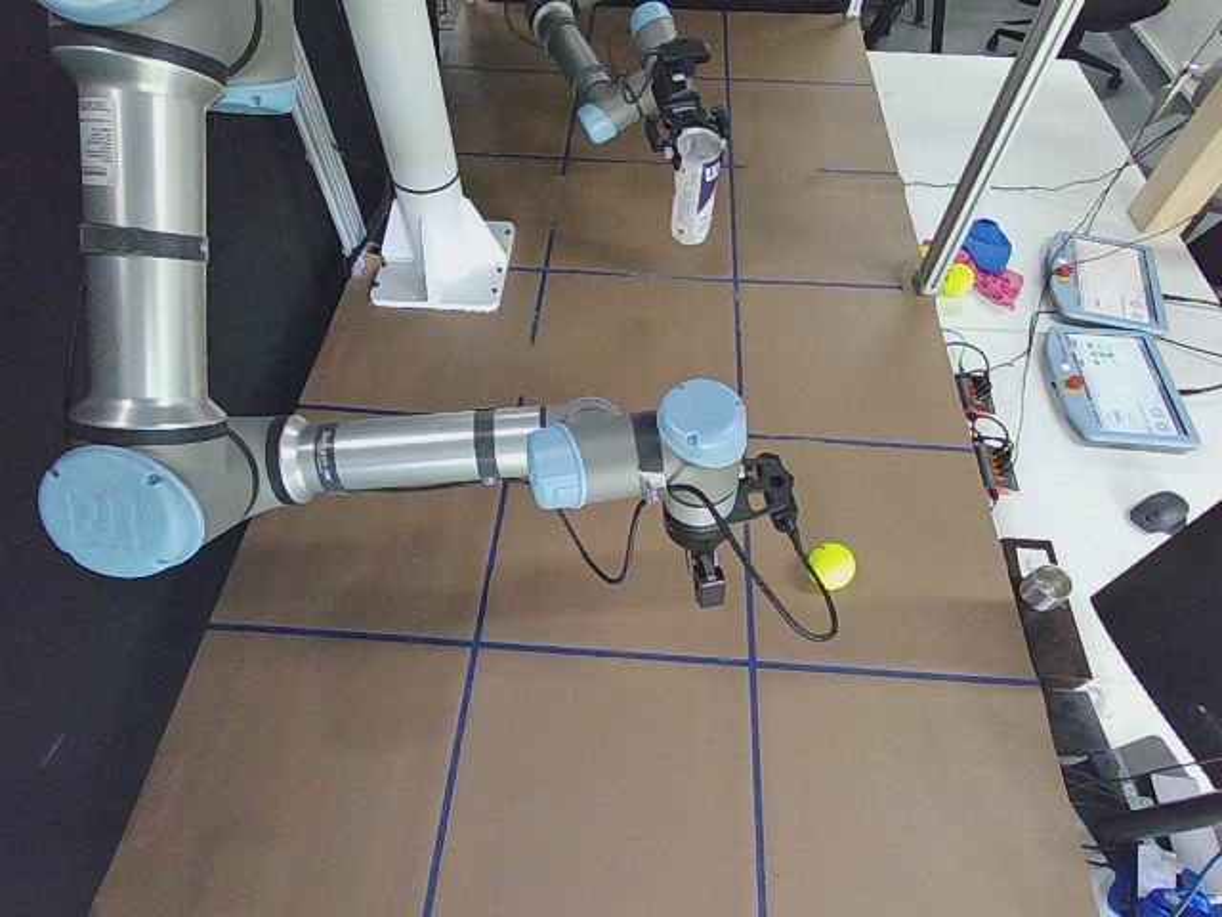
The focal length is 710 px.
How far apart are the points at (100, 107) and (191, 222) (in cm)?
9.4
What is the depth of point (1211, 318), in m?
1.552
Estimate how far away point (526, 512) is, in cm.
115.0
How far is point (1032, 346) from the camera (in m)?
1.497
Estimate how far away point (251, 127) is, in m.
1.173
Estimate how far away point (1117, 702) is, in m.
1.058
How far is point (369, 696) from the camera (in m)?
0.979
